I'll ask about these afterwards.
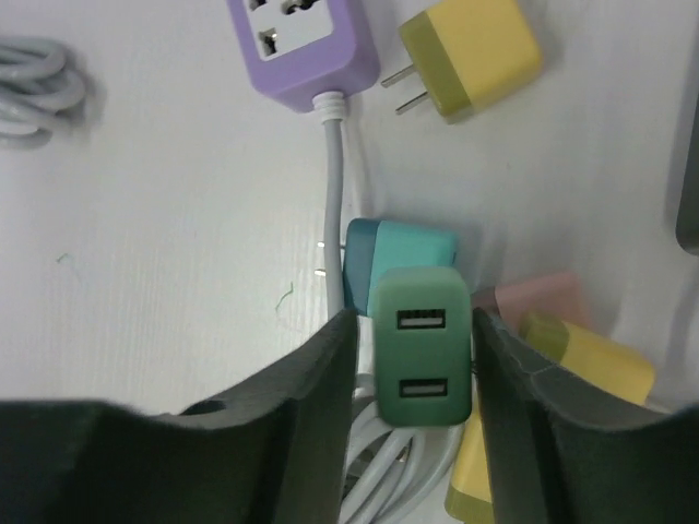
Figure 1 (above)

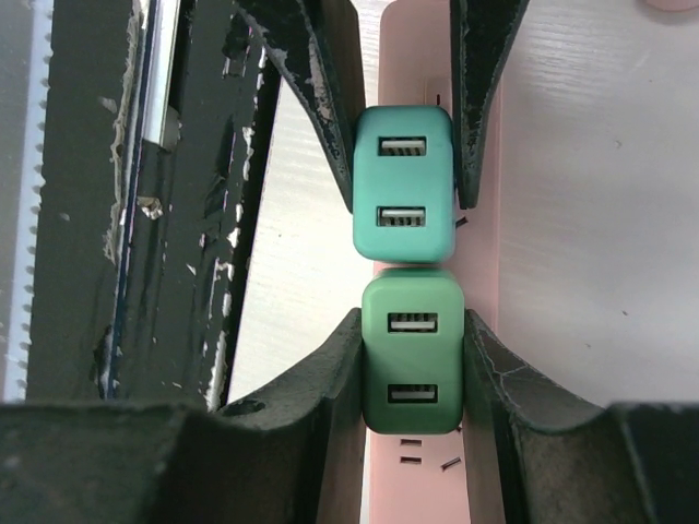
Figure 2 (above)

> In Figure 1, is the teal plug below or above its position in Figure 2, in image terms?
Below.
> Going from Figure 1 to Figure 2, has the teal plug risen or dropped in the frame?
Risen.
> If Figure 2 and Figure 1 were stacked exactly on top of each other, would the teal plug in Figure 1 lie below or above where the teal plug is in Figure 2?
Below.
